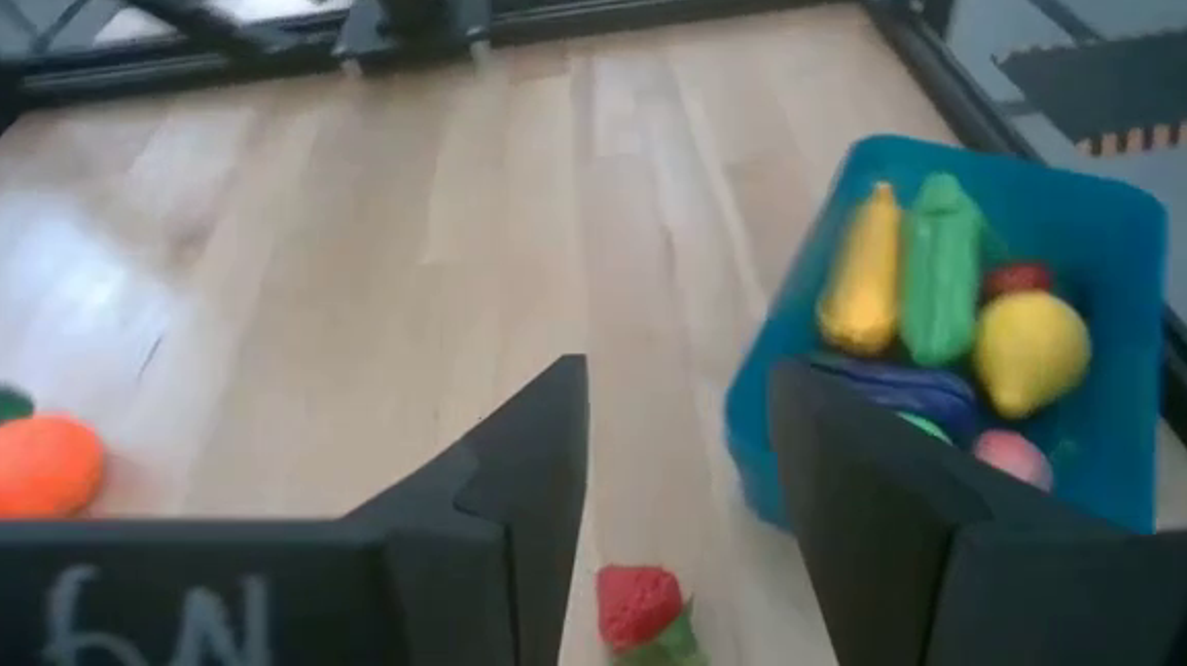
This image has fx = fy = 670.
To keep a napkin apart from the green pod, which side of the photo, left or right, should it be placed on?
left
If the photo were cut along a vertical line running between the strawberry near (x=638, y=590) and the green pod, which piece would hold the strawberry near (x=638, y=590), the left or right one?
left
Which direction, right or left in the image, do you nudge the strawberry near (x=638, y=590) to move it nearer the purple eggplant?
right
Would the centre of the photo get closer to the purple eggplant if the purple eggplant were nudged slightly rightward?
no
